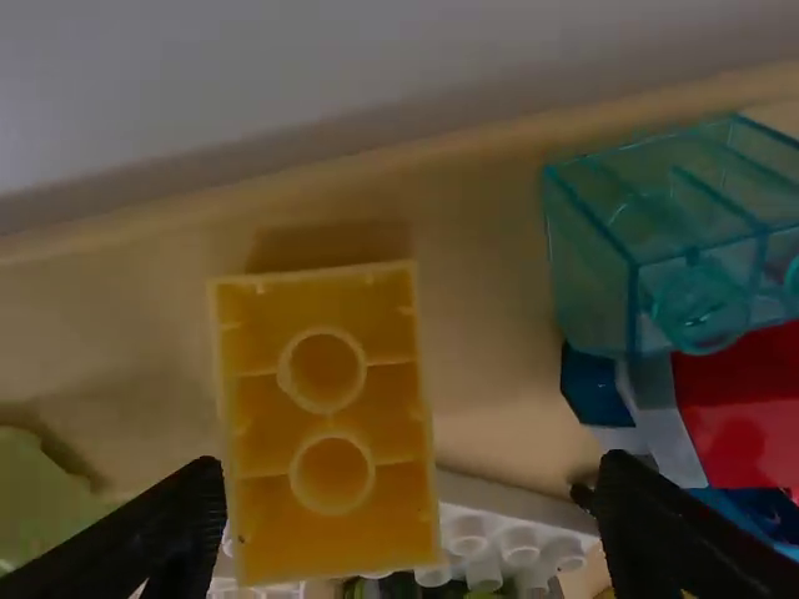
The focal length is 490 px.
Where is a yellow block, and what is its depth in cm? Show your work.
Position in the image: (327, 424)
Edge pixels: (225, 432), (428, 411)
Span in pixels = √((428 − 225)² + (432 − 411)²) = 204 px
Actual span ≈ 3.2 cm
Distance = focal length × actual span ÷ span in pixels = 490 × 3.2 ÷ 204 = 7.7 cm
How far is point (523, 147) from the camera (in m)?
0.075
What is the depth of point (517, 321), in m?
0.095
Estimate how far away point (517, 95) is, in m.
0.073
